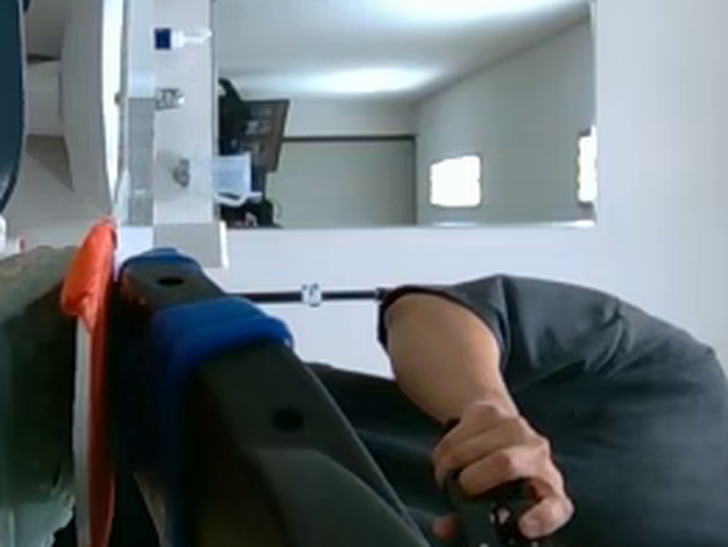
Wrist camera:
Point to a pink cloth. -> not found
Is there a person in view? Reply YES or NO. -> YES
Estimate the distance between the camera and point (x=191, y=353). -> 0.10 m
